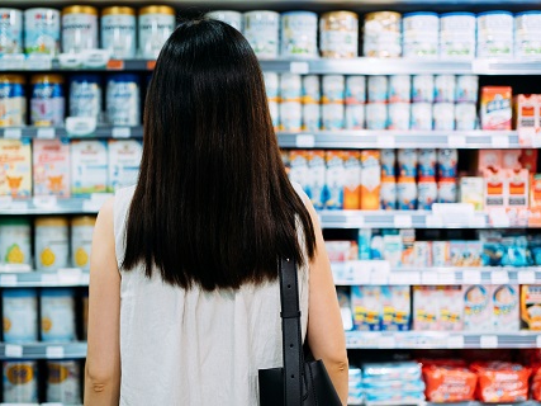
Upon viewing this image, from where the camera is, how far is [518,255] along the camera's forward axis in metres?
3.70

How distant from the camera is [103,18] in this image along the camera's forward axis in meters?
3.42

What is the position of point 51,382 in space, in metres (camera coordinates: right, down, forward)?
(-1.01, 0.83, 3.49)

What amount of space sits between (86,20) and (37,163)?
68 centimetres

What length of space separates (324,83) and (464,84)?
64 cm

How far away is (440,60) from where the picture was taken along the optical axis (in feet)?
11.4

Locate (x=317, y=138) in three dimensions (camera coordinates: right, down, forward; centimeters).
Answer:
(21, -29, 344)

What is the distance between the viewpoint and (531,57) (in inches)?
140

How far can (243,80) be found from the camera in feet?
4.76

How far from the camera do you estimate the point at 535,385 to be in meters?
3.69

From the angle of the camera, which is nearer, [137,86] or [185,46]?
[185,46]

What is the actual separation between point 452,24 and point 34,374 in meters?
2.50

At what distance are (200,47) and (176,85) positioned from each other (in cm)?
9

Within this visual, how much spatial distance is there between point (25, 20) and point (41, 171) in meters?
0.68

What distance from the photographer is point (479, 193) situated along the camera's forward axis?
11.9 ft

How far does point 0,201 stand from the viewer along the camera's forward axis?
3.34 metres

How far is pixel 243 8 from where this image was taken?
3.63 metres

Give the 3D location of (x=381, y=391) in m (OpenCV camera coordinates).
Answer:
(0.51, 0.86, 3.57)

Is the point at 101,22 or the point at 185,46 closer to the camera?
the point at 185,46

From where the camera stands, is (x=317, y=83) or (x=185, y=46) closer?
(x=185, y=46)

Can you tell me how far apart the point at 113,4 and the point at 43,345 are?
1596mm
